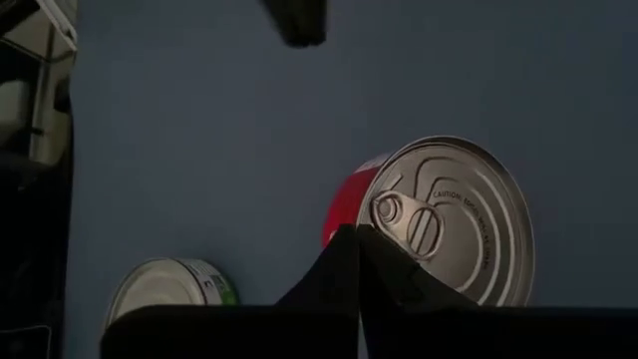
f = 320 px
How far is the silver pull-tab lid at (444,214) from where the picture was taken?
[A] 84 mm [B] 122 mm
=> [B] 122 mm
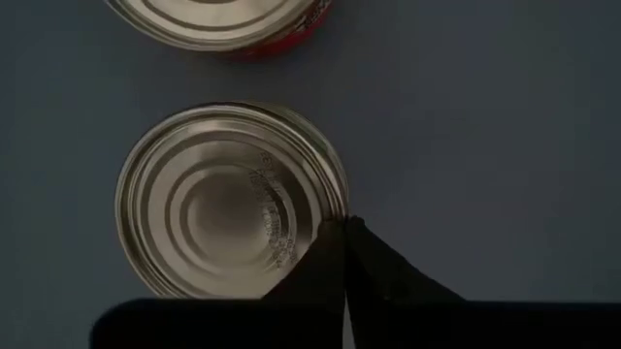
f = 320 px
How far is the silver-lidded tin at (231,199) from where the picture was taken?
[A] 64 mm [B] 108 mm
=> [B] 108 mm
